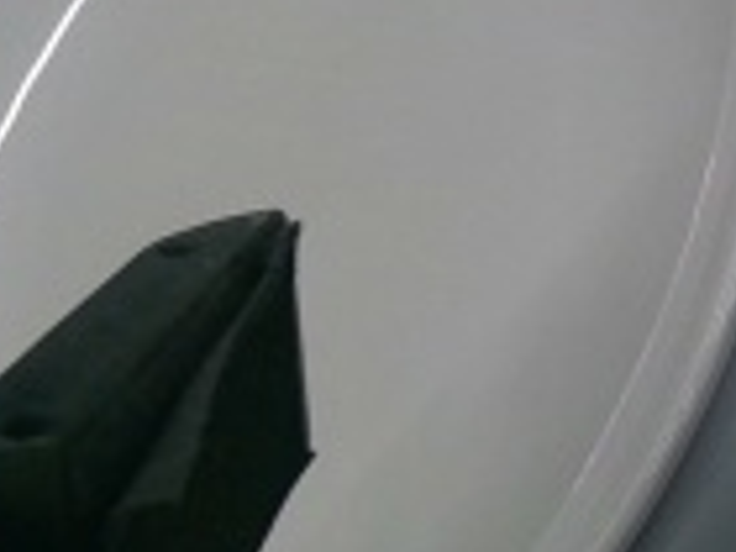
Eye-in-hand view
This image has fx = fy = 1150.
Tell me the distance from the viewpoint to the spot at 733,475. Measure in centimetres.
Approx. 13.1 cm
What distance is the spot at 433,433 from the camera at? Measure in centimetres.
Approx. 16.4 cm
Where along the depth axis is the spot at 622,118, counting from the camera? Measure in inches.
Approx. 6.2 in
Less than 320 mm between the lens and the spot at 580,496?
Yes
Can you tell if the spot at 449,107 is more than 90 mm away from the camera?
Yes
